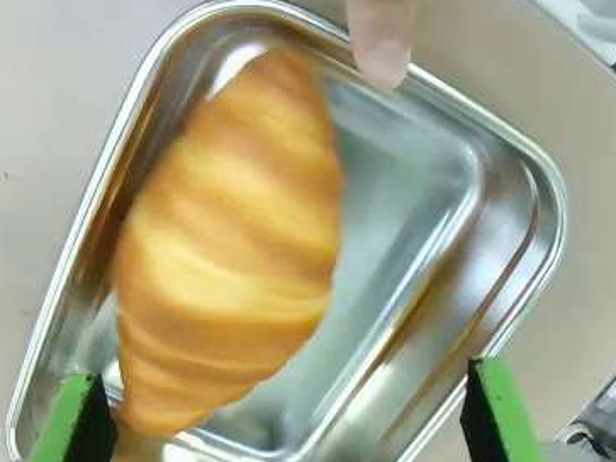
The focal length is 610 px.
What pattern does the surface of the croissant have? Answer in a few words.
Lighter and darker golden-brown bands
depth of the surface at (464,270)
I need it in cm.
About 20.7 cm
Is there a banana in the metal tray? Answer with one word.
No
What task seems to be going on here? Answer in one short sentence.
The gripper seems to be placing a croissant in a metal tray or picking it up from there.
